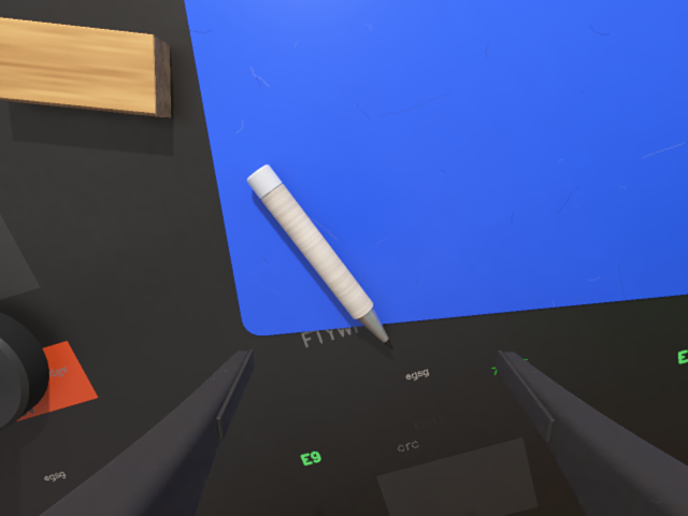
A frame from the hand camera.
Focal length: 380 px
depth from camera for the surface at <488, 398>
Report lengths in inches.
11.2 inches
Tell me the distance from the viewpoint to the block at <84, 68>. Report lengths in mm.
204 millimeters
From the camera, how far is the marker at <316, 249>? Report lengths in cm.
23.4 centimeters
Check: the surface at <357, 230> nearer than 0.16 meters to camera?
no
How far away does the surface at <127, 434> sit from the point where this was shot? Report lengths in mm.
287 millimeters
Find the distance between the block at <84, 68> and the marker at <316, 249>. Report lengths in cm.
16.1 centimeters
